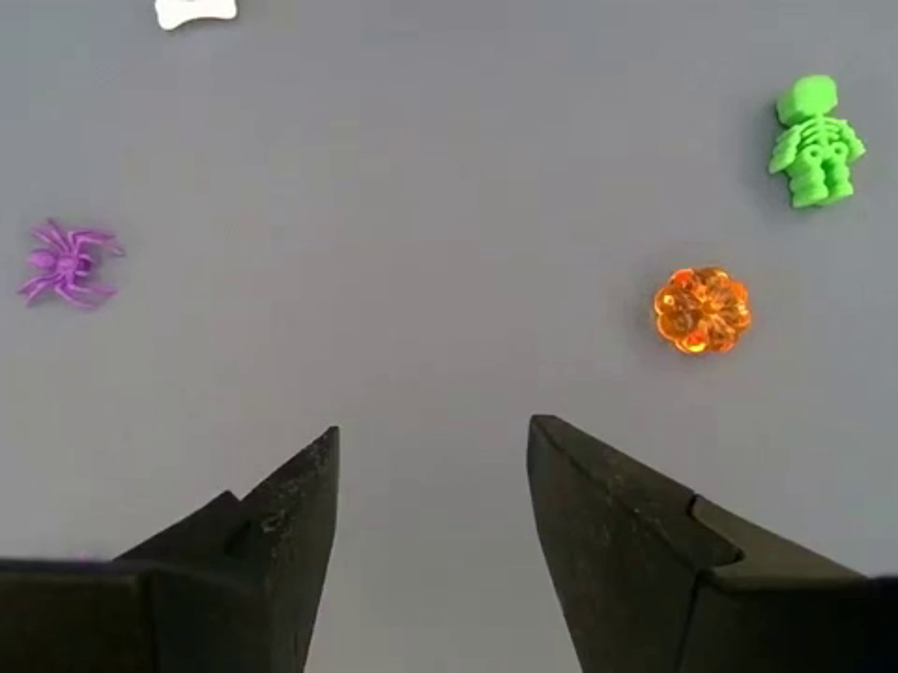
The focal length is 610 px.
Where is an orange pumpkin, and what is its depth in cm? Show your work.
Position in the image: (700, 307)
Endpoints: (698, 270), (705, 352)
Apparent size = √((705 − 698)² + (352 − 270)²) = 82 px
True size ≈ 2.2 cm
Depth = focal length × true size / apparent size = 610 × 2.2 / 82 = 16.4 cm
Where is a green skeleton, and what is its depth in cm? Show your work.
Position in the image: (818, 143)
Endpoints: (786, 90), (835, 201)
Apparent size = √((835 − 786)² + (201 − 90)²) = 121 px
True size ≈ 3.4 cm
Depth = focal length × true size / apparent size = 610 × 3.4 / 121 = 17.1 cm
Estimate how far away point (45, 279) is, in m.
0.181
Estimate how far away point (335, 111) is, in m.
0.183
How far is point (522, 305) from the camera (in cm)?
17.1
